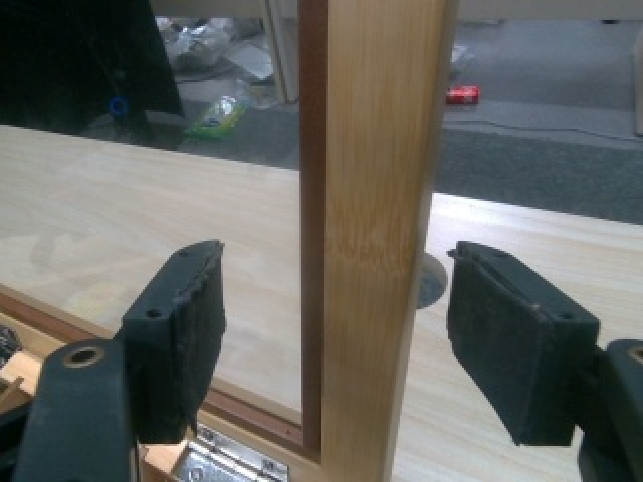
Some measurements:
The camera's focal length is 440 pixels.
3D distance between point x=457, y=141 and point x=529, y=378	1.423 m
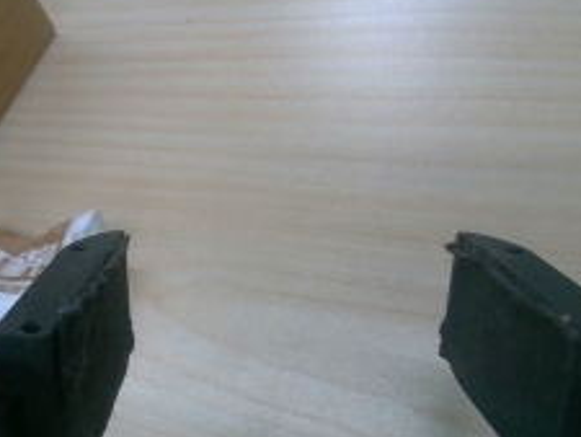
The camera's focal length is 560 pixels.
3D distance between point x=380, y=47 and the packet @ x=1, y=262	0.137 m
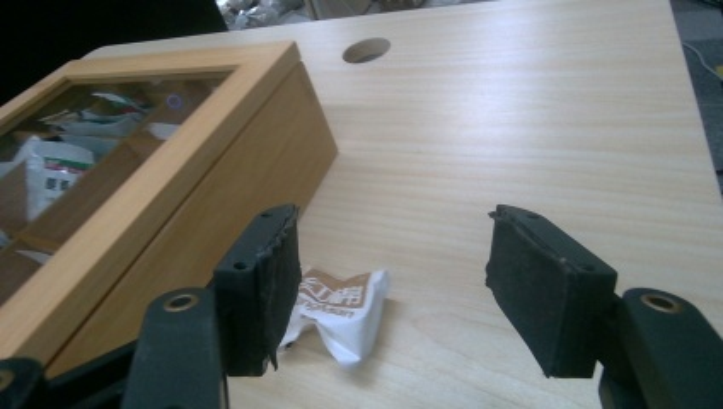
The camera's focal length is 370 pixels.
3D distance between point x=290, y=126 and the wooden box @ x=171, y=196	0.086 m
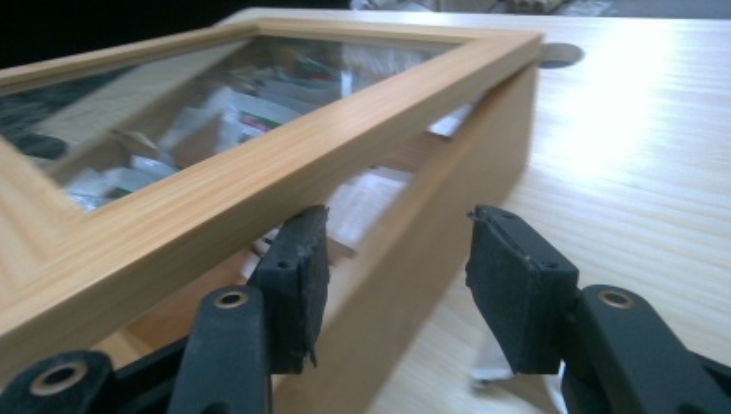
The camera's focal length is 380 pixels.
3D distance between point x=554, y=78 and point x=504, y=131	0.163 m
